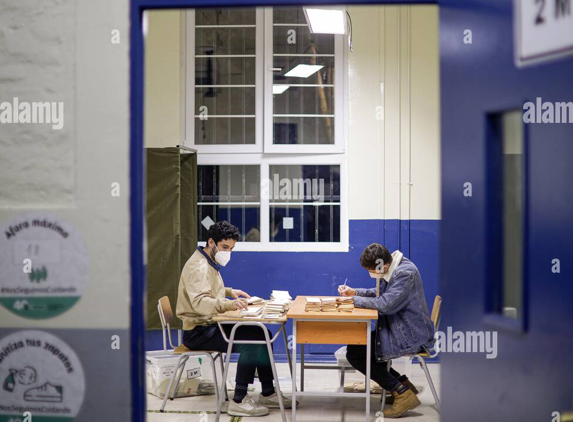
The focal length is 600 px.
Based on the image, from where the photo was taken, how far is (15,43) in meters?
2.77

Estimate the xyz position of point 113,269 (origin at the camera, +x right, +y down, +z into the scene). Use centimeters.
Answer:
(-78, 27, 274)

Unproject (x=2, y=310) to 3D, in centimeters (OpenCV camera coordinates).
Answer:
(-130, 46, 277)

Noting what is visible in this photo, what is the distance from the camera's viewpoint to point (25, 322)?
2.76 m

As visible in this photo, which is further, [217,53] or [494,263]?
[217,53]

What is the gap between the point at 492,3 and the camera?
2.20m

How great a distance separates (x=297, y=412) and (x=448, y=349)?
2.66m

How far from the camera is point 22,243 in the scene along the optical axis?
2.77 m

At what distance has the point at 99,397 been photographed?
2.72 m

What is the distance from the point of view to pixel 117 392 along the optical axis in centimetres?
272

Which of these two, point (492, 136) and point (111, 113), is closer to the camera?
point (492, 136)

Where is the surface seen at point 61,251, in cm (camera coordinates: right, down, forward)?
(-103, 19, 275)

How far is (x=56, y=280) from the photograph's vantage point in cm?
275

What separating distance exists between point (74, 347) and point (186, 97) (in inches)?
170

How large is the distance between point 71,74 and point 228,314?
2.35m

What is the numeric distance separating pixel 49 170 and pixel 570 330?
7.35 feet

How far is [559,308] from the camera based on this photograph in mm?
1897

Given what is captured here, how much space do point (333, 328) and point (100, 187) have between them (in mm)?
2373

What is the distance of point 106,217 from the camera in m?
2.74

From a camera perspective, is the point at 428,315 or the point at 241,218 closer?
the point at 428,315

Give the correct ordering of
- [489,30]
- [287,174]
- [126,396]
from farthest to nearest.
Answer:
[287,174] > [126,396] > [489,30]

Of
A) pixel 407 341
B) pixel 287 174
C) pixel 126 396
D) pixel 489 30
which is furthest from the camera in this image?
pixel 287 174

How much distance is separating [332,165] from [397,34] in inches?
61.6
